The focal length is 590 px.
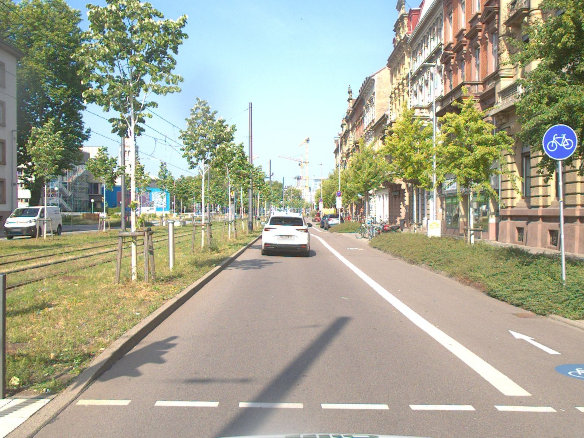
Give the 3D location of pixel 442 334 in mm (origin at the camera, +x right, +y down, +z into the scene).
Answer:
(1970, 1450, 7715)

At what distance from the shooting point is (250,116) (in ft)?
153

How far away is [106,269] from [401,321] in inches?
377

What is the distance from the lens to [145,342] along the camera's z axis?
688 centimetres

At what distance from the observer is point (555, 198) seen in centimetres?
2461

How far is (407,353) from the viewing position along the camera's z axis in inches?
261

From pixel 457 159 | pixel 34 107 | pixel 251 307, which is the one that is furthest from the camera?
pixel 34 107

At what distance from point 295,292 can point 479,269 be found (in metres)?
5.61

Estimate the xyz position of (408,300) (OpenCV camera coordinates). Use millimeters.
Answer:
(2158, 1446, 10900)

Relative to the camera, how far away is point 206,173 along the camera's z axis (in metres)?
21.8

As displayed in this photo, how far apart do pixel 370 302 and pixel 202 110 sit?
13.1 m

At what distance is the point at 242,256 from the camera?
2083 cm

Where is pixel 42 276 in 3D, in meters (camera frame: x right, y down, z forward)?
(-6.12, 1.34, 14.53)

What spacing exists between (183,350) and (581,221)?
19424 mm

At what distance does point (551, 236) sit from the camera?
2448 cm

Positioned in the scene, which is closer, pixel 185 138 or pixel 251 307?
pixel 251 307

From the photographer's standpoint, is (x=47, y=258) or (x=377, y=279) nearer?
(x=377, y=279)

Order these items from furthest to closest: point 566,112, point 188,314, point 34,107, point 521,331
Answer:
point 34,107 → point 566,112 → point 188,314 → point 521,331

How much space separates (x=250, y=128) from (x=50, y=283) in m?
35.1

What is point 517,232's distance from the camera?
1106 inches

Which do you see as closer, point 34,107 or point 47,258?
point 47,258

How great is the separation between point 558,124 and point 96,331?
9907 millimetres

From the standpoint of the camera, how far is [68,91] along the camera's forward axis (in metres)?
57.8
